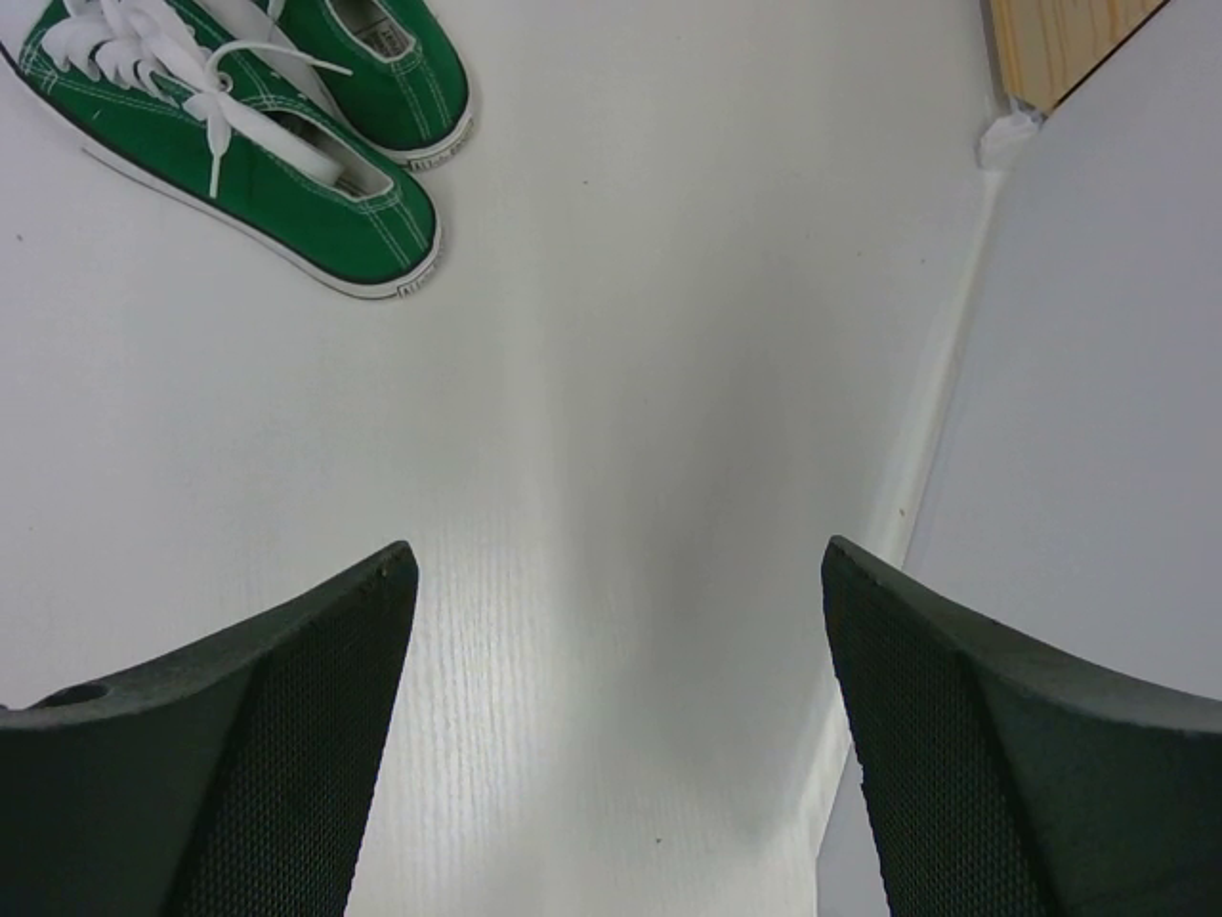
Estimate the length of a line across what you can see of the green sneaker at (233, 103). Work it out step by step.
Real size ≈ 8.4 cm
Edge pixels: (182, 199), (265, 44)
Apparent size = √((265 − 182)² + (199 − 44)²) = 176 px
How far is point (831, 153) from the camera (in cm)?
40.0
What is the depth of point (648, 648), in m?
0.364
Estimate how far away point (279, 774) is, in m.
0.091
